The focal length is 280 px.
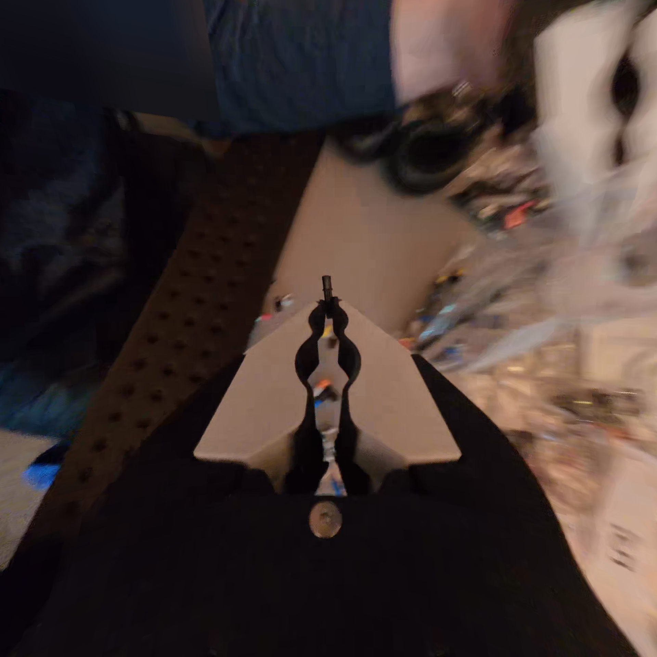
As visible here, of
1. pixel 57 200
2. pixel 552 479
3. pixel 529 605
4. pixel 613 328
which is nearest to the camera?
pixel 529 605

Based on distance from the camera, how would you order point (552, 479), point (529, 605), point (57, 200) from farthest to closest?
point (57, 200) > point (552, 479) > point (529, 605)

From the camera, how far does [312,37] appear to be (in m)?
0.224

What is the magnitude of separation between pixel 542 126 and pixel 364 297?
0.178 m

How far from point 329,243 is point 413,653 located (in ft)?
0.973

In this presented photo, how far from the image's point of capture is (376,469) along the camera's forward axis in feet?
0.233

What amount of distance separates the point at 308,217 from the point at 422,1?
0.583 ft

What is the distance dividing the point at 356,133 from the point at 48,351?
42.4cm

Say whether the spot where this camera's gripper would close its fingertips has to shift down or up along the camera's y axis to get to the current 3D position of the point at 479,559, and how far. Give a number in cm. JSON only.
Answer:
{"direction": "down", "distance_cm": 5.2}

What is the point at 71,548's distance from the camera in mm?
184

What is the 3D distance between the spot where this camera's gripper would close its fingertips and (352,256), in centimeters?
16.0

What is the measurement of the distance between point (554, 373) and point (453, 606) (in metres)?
0.309

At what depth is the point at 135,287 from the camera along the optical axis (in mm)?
322

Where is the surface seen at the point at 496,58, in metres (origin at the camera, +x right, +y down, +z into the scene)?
(0.109, -0.176, 0.180)

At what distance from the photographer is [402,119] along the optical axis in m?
0.313

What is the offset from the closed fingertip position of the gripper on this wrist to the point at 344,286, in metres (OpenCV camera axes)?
(0.016, -0.029, 0.134)

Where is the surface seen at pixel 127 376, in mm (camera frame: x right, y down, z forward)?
(-162, 39, 222)

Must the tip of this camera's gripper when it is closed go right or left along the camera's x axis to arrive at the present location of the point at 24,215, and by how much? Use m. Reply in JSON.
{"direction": "left", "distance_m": 0.254}

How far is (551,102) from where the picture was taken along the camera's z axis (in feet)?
0.423

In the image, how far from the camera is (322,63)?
0.233 meters

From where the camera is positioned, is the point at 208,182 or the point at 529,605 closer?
the point at 529,605

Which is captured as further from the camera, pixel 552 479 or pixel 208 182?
pixel 208 182

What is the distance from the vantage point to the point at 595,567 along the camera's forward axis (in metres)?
0.198

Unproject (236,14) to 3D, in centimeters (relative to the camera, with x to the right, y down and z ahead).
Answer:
(-8.0, -27.4, 24.0)

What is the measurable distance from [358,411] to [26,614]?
0.269 m

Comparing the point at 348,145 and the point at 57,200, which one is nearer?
the point at 57,200

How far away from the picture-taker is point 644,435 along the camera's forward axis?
24.3cm
